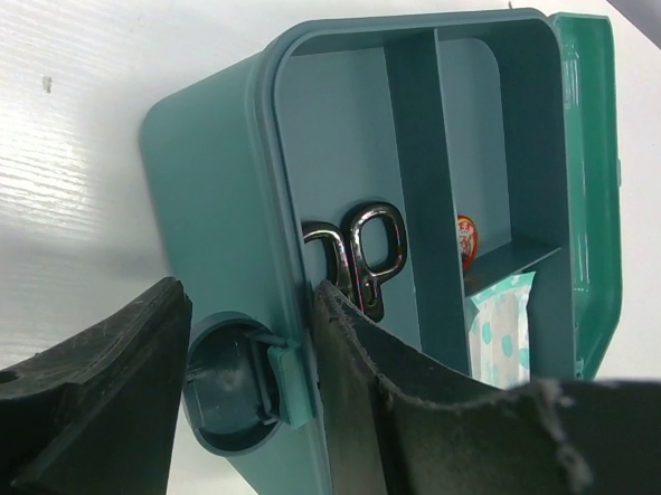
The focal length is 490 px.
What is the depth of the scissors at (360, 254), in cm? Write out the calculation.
Actual span ≈ 4.6 cm
Endpoints: (348, 214), (381, 319)
Span in the image = sqrt((381 - 348)^2 + (319 - 214)^2) = 110 px
Depth = focal length * actual span / span in the image = 490 * 4.6 / 110 = 20.5 cm
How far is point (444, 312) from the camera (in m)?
0.212
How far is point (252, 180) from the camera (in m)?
0.145
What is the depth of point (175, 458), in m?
0.273
